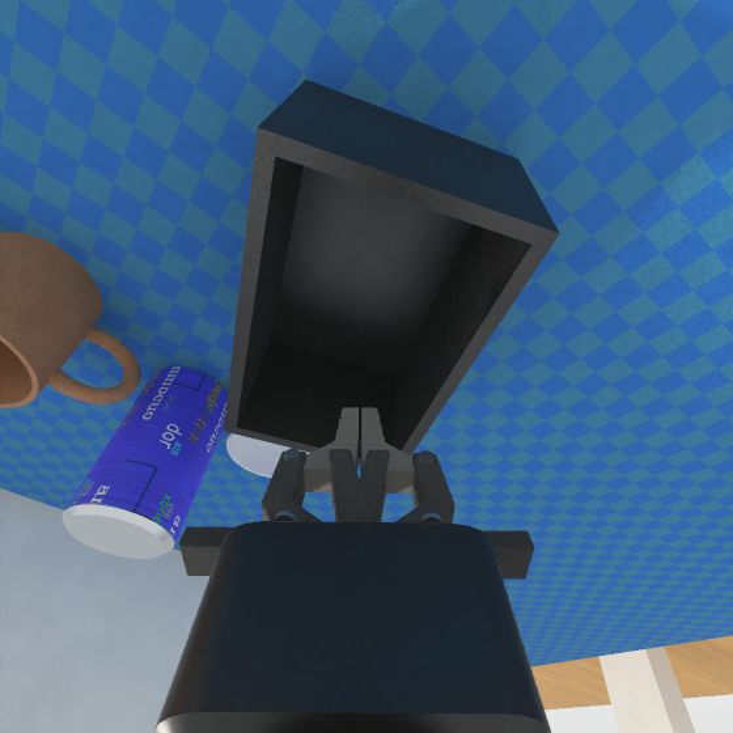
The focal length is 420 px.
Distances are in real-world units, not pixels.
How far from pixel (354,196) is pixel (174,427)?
around 18.8 cm
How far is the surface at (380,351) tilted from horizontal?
around 0 degrees
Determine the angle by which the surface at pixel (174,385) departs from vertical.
around 0 degrees
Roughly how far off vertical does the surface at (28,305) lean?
around 2 degrees
